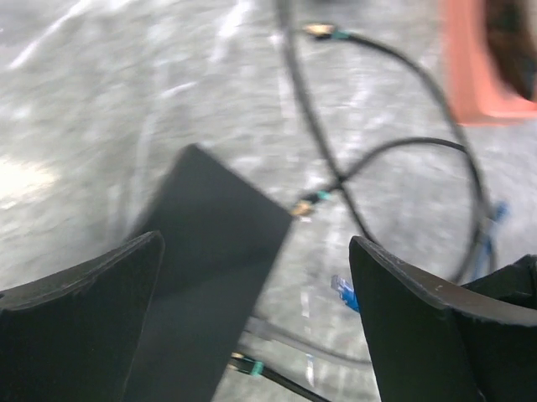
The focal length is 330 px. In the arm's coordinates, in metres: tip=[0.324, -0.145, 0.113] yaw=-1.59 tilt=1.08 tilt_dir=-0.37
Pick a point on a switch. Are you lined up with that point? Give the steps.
Switch: at (210, 276)
Going straight down, the gripper lands at: (194, 239)
Error right in the picture ≈ 0.012 m
Error up in the picture ≈ -0.025 m
Picture right, in the arm's axes = (cos(yaw), sin(yaw)) = (cos(-1.59), sin(-1.59)) = (-0.019, -1.000)
Picture up, in the arm's axes = (-sin(yaw), cos(yaw)) = (1.000, -0.019)
Move = error right · picture right + error up · picture up = 0.012 · (-0.019, -1.000) + (-0.025) · (1.000, -0.019) = (-0.025, -0.012) m
Goal = tip + move = (0.324, -0.145) + (-0.025, -0.012) = (0.299, -0.157) m
Distance to move = √((-0.025)² + (-0.012)²) = 0.028 m
Lined up (within 0.02 m)? 0.028 ≥ 0.02, so no
